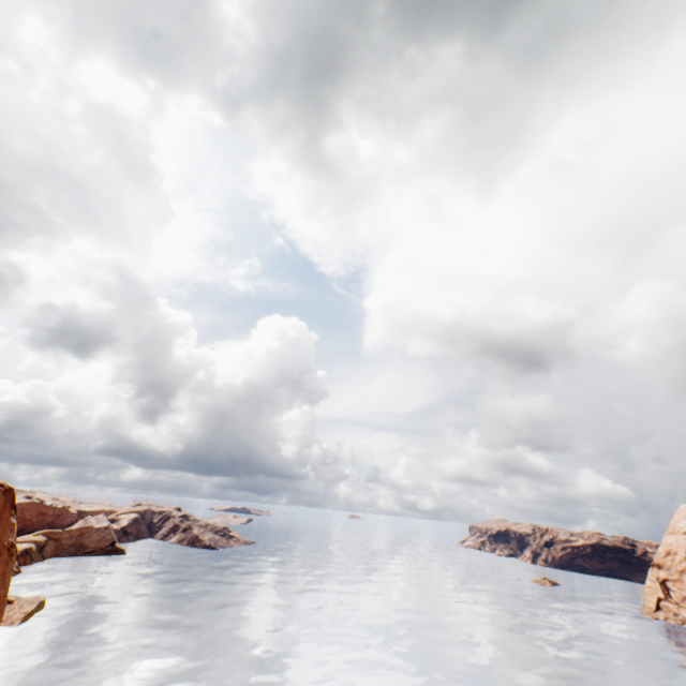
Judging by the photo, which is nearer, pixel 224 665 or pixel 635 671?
pixel 224 665

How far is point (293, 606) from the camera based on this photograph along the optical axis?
67.4 metres

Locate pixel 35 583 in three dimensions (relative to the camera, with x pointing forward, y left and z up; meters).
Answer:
(66.88, 59.87, -46.92)

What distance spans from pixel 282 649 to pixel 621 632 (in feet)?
228

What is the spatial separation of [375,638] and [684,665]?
51.0m

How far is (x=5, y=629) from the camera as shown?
47219 millimetres

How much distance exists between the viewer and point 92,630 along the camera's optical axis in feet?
161

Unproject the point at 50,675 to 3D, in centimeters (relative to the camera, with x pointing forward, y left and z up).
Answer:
(3772, 3212, -3660)

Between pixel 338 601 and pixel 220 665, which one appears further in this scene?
pixel 338 601

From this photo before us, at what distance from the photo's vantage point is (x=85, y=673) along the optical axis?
38656 millimetres

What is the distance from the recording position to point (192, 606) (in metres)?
62.4

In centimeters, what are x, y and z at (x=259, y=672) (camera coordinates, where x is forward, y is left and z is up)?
(4228, 1024, -4063)

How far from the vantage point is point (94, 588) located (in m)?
66.9

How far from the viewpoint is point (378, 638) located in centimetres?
5575

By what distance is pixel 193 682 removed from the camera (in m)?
38.9

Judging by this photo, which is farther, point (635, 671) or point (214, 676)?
point (635, 671)

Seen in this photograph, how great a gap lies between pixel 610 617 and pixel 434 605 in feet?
136

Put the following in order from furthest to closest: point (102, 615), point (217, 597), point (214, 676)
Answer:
point (217, 597) → point (102, 615) → point (214, 676)

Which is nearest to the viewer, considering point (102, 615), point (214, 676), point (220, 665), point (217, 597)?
point (214, 676)

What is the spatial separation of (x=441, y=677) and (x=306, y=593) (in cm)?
3974

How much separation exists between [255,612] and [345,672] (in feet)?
82.4

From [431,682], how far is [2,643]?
54.7 meters

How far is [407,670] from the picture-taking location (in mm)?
46156
